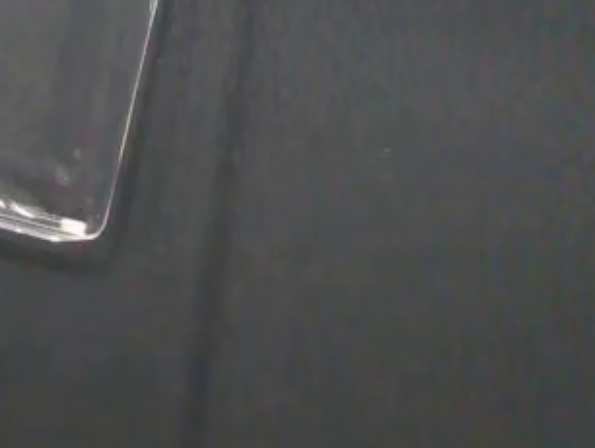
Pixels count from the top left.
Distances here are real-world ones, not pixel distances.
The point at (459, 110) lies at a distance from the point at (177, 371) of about 129 mm.
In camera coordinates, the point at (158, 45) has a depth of 365 mm.
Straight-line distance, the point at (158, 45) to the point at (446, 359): 130 mm.
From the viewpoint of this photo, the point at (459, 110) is 391 mm away.
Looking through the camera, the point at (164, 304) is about 341 mm away.
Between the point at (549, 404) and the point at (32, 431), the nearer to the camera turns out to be the point at (32, 431).
